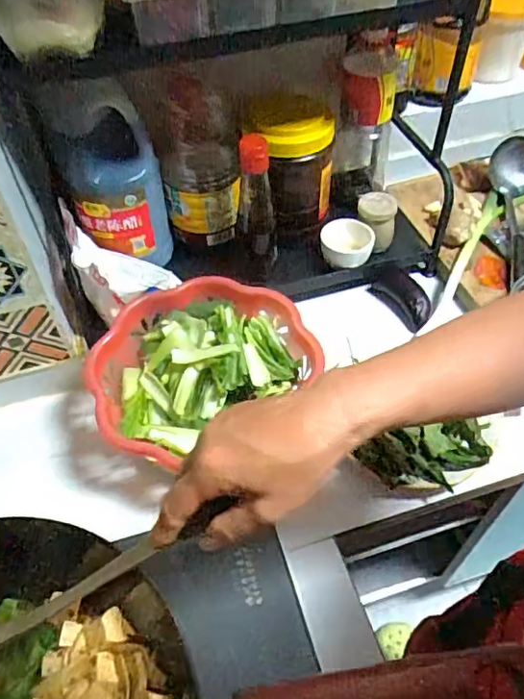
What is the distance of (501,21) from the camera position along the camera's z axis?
0.819 metres

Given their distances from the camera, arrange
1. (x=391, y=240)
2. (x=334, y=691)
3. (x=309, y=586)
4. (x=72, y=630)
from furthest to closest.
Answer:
(x=391, y=240)
(x=309, y=586)
(x=72, y=630)
(x=334, y=691)

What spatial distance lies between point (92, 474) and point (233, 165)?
1.377 feet

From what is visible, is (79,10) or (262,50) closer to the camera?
(79,10)

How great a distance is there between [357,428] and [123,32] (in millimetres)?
428

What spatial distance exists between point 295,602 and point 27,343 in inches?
15.88

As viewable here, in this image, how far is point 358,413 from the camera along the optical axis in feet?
1.024

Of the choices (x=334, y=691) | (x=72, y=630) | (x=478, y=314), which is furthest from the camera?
(x=72, y=630)

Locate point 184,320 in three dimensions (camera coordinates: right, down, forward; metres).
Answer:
(-0.092, -0.034, 0.639)

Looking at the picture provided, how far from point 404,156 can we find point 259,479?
0.785 m

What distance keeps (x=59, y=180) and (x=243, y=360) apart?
0.313 m

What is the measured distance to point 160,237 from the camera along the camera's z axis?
72.6 centimetres

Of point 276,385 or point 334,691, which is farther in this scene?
point 276,385

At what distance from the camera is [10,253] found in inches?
20.86

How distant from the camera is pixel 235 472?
0.308 metres

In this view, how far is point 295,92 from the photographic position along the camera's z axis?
2.268 feet

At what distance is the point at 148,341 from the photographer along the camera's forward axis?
64.1 cm

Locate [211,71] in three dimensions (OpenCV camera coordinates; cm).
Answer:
(-5.6, -30.6, 58.7)

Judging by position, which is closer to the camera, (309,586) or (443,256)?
(309,586)

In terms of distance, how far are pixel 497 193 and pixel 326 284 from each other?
1.106ft

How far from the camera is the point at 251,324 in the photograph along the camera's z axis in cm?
65.4

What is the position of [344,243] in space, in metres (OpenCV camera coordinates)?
(0.114, -0.146, 0.745)

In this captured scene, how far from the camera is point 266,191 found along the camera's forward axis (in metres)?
0.677
